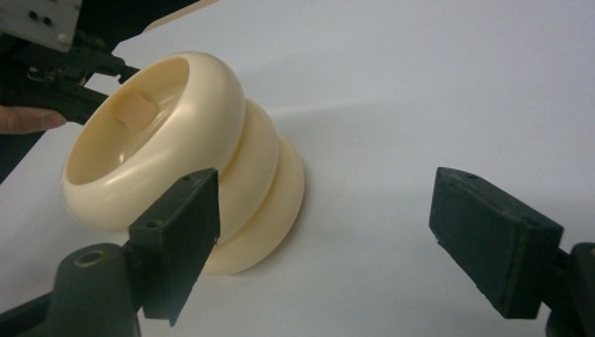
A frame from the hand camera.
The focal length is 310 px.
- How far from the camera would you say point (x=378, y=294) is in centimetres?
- 14.5 cm
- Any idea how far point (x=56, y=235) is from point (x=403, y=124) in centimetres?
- 36.8 cm
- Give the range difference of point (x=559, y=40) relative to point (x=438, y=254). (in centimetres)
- 2.9 cm
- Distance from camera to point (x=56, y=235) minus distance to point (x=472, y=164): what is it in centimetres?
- 17.1 cm
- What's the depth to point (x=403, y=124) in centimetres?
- 19.0 cm
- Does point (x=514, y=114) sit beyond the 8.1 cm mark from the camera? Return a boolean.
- True
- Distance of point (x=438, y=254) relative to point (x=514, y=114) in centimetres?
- 8.6 cm
